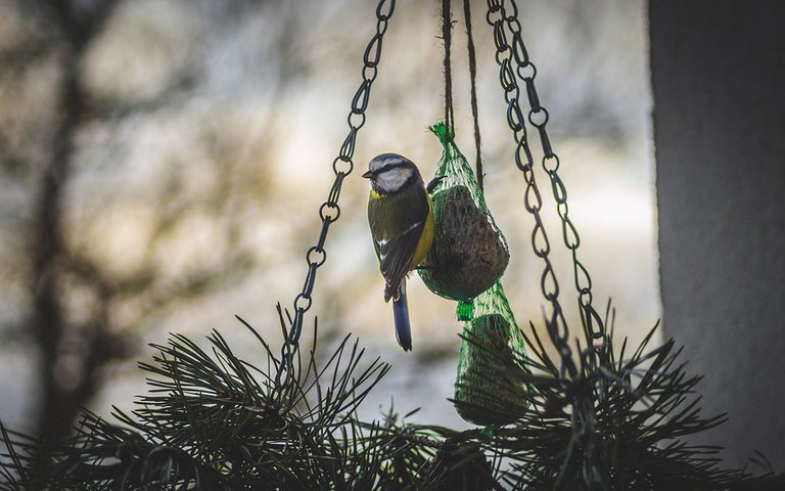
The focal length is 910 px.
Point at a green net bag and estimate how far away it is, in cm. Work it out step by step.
Location: (462, 231)
Opposite edges: (442, 123), (468, 299)
Apparent size = sqrt((468 - 442)**2 + (299 - 123)**2) = 178 px
Physical size ~ 10.5 cm
Depth = focal length * physical size / apparent size = 910 * 10.5 / 178 = 53.7 cm
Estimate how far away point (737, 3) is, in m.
0.562
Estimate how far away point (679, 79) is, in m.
0.603
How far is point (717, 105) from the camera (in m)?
0.572
